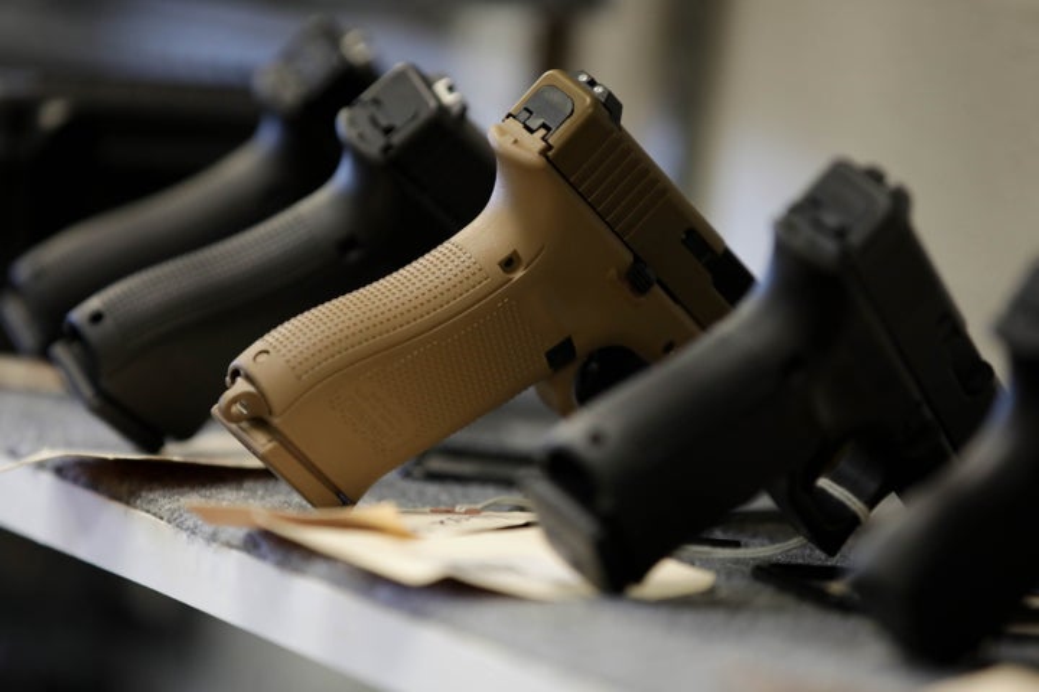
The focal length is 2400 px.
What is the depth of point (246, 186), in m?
0.857
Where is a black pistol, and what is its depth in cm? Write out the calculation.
Location: (778, 395)
Edges: (557, 547), (938, 283)
Size in the image = √((938 - 557)² + (547 - 283)²) = 464 px
Real size ≈ 10.9 cm
Depth = focal length × real size / size in the image = 2400 × 10.9 / 464 = 56.4 cm
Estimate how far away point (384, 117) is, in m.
0.736
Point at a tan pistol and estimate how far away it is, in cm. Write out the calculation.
Location: (491, 304)
Edges: (253, 451), (677, 192)
Size in the image = √((677 - 253)² + (451 - 192)²) = 497 px
Real size ≈ 13.6 cm
Depth = focal length × real size / size in the image = 2400 × 13.6 / 497 = 65.7 cm
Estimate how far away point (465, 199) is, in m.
0.729
